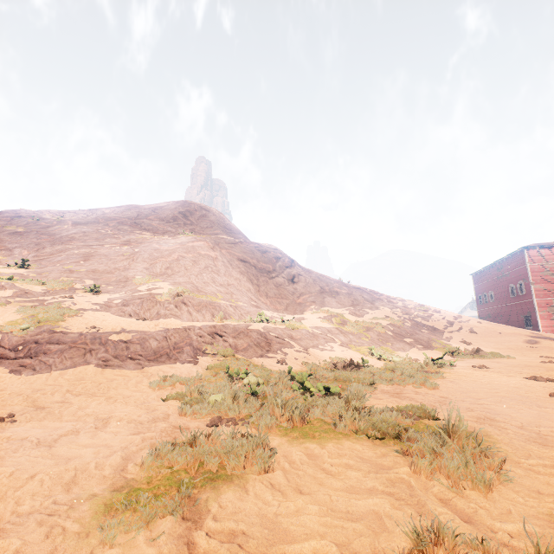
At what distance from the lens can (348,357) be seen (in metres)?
11.6

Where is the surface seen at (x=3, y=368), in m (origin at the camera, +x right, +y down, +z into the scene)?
(-6.90, 2.31, 7.00)

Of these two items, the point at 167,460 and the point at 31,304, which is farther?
the point at 31,304

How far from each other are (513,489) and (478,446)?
0.63 m

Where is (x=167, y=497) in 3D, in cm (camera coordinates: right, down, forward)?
(-87, 175, 221)

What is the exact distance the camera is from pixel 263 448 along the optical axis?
10.4 feet

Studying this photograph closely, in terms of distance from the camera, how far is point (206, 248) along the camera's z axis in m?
21.4

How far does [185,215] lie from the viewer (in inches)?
1448

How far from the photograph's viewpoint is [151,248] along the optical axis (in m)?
19.7

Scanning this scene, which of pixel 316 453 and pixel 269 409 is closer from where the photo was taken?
pixel 316 453

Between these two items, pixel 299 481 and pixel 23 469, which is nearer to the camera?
pixel 299 481

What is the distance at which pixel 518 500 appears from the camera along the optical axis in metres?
2.18

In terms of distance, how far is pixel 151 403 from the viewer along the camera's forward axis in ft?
17.8

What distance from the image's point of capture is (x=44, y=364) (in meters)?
7.30

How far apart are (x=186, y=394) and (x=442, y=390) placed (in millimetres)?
5664

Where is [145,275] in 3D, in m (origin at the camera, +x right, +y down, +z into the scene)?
(-7.70, -0.08, 16.27)

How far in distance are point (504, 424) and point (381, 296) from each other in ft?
81.2

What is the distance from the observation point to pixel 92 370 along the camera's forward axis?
24.4 feet

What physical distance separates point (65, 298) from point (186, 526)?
511 inches

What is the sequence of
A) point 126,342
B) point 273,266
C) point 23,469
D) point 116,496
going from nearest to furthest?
point 116,496, point 23,469, point 126,342, point 273,266

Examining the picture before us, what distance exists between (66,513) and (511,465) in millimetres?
3754

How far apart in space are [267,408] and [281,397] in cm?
55

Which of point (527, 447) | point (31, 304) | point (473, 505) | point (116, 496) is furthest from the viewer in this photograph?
point (31, 304)
